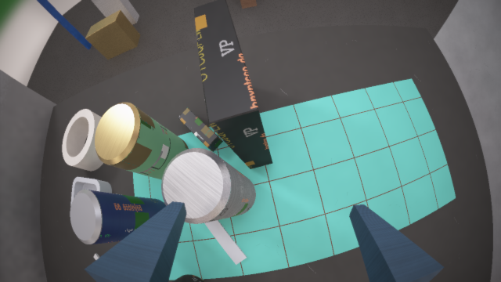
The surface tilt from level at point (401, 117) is 0 deg.
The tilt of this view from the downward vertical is 19 deg.
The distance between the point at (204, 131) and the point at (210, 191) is 0.148 m.
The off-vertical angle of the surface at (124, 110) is 90 deg.
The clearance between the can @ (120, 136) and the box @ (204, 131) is 0.018 m.
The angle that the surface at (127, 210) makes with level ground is 90 deg.
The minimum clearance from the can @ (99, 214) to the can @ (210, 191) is 0.070 m.
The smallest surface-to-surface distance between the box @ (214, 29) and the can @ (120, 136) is 0.077 m.
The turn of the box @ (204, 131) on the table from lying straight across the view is 43 deg.
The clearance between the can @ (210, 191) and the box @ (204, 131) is 0.039 m.
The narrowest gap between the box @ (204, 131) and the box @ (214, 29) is 0.028 m.
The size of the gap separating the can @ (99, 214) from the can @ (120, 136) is 0.029 m.
